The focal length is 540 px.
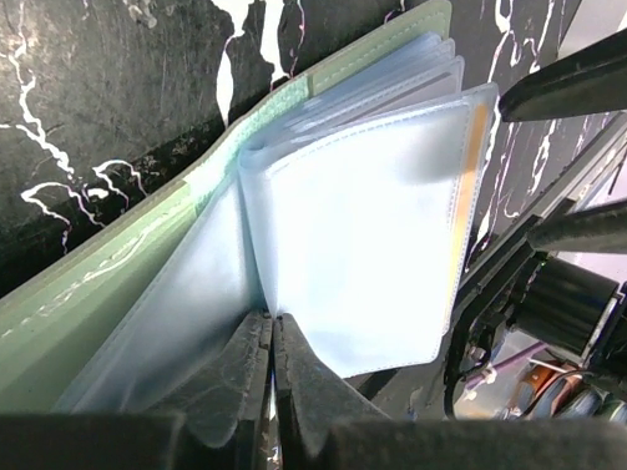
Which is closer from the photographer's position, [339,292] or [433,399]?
[339,292]

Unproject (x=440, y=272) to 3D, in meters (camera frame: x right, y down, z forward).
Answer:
(0.033, 0.010, 0.144)

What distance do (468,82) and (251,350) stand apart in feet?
0.48

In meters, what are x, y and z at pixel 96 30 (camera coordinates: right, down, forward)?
(-0.034, -0.032, 0.082)

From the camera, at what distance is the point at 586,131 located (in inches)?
16.45

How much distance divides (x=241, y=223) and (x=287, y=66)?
37 millimetres

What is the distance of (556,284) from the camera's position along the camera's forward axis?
0.39 meters

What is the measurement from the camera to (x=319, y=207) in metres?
0.12

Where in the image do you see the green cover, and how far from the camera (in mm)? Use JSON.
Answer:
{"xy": [71, 317], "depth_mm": 89}

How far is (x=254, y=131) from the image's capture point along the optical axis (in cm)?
11.5

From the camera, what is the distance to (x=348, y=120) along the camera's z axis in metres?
0.12

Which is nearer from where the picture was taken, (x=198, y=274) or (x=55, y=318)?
(x=55, y=318)

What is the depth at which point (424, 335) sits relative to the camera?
0.508ft

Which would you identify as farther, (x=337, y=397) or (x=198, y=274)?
(x=198, y=274)

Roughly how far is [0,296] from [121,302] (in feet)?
0.07

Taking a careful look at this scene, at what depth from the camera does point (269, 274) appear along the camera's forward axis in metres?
0.13

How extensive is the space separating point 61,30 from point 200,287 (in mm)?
54

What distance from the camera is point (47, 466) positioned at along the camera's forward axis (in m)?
0.03
